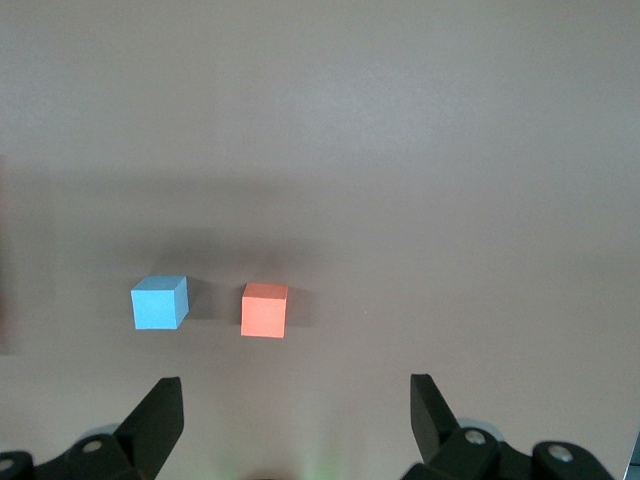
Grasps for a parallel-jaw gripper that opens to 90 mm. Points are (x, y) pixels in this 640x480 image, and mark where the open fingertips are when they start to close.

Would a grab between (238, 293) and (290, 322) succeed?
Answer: Yes

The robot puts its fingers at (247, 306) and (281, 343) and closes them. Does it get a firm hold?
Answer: No

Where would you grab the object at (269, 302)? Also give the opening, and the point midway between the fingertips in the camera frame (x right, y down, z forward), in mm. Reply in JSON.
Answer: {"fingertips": [[238, 307], [292, 310]], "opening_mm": 80, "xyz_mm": [-85, 101, 581]}

